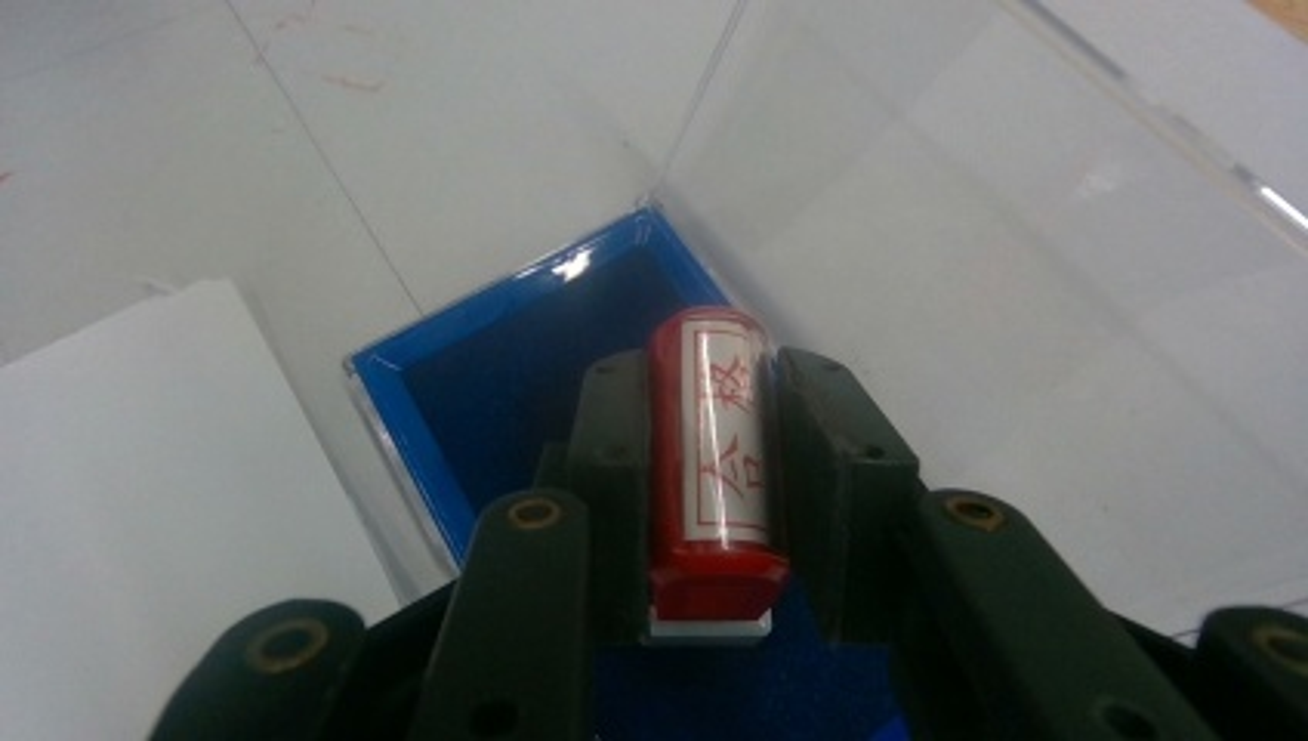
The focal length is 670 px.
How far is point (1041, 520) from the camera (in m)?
0.159
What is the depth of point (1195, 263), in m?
0.192
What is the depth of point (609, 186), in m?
0.194
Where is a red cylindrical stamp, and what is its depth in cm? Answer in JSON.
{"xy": [720, 566], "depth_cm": 8.2}
